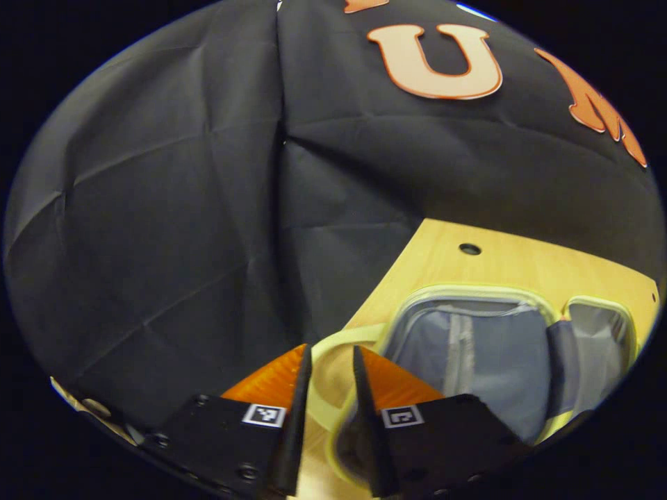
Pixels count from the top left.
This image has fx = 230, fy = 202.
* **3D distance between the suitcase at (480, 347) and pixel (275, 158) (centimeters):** 78.8
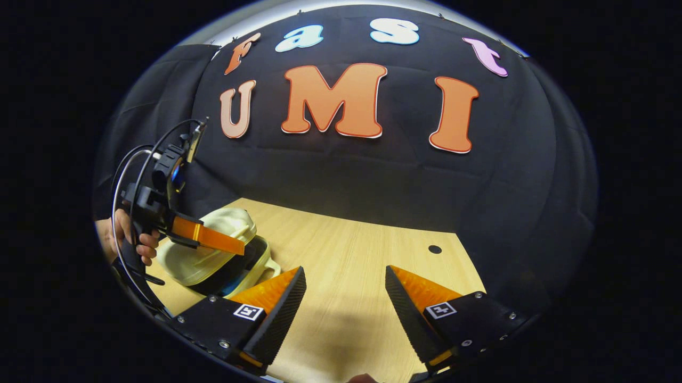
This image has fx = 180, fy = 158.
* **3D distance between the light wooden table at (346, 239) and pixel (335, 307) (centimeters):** 29.1
